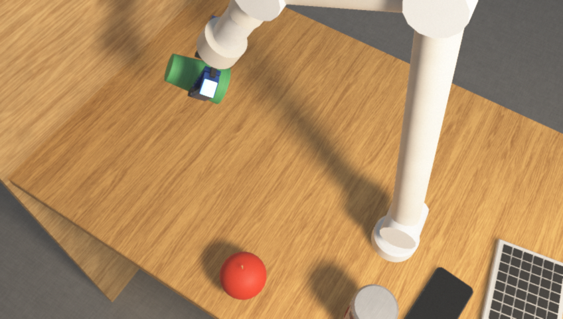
Q: In three-dimensional space, how far apart are the spot at pixel [460, 20] and the spot at pixel [445, 187]?
A: 608 millimetres
B: 278 millimetres
C: 1330 millimetres
D: 127 millimetres
A: A
Q: Could you figure out which of the spot at pixel [433, 3] and the spot at pixel [438, 169] is farther away?
A: the spot at pixel [433, 3]
B: the spot at pixel [438, 169]
A: B
Q: If I'm looking through this camera, how far away is the spot at pixel [460, 20]?
A: 288 millimetres
B: 482 millimetres
A: B
